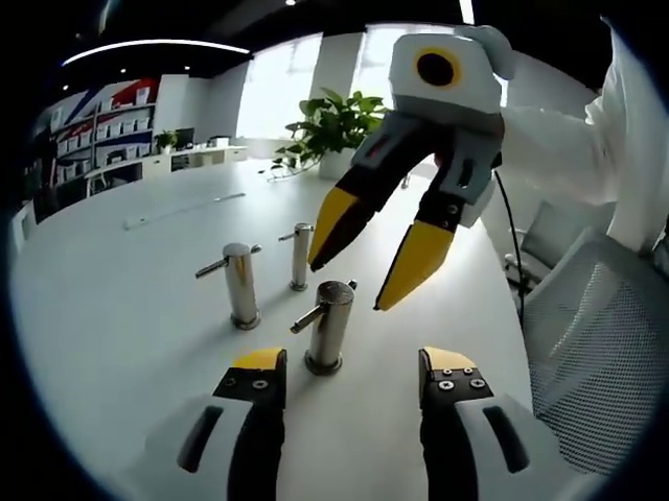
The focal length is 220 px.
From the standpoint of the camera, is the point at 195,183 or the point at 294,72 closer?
the point at 195,183

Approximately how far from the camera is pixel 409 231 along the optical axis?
10.4 centimetres

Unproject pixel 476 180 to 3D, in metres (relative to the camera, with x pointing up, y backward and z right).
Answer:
(0.042, -0.104, 0.071)

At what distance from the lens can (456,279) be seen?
281mm

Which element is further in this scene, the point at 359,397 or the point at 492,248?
the point at 492,248

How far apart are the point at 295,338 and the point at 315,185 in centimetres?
56.8

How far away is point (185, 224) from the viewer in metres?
0.282

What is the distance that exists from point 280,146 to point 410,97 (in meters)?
3.531

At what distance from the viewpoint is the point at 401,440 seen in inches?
3.69

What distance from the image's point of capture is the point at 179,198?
1.269 feet

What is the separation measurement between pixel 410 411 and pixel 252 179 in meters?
0.706

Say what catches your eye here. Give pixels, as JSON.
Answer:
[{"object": "cotter pin", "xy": [303, 320]}]

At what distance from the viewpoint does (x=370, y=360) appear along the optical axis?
14.9 centimetres

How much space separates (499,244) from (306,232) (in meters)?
2.482

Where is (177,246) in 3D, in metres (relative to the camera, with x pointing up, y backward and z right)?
(0.010, -0.225, -0.223)

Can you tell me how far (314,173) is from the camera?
33.62 inches

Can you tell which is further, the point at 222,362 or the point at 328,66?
the point at 328,66

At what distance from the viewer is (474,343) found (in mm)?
174
